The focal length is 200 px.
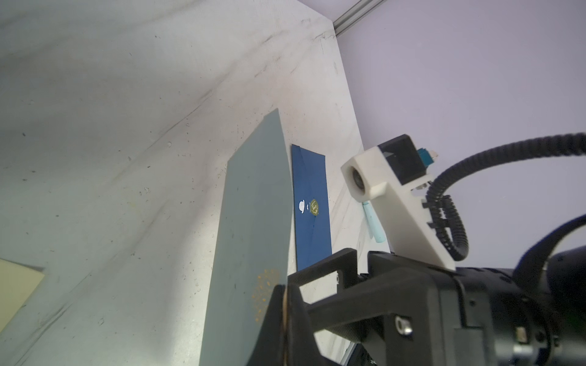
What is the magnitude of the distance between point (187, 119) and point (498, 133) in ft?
2.139

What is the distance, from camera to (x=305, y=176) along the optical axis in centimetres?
39.9

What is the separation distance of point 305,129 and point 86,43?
0.328 metres

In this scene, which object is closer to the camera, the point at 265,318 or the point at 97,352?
the point at 265,318

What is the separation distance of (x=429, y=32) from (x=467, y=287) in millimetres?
643

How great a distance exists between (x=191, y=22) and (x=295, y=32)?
0.255 meters

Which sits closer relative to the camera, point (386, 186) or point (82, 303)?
point (386, 186)

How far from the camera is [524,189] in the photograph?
467mm

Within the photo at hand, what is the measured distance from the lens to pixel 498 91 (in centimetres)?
46.3

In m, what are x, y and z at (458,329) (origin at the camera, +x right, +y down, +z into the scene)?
(0.078, 0.063, 0.093)

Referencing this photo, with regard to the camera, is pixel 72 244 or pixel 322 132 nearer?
pixel 72 244

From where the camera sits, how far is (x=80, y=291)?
17.0 centimetres

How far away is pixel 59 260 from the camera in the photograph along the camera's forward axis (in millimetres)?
165

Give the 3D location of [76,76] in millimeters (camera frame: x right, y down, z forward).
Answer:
(-195, -90, 189)

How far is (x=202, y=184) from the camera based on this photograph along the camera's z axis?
0.846 ft

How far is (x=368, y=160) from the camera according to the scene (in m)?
0.141

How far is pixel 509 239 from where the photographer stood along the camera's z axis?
0.498 m
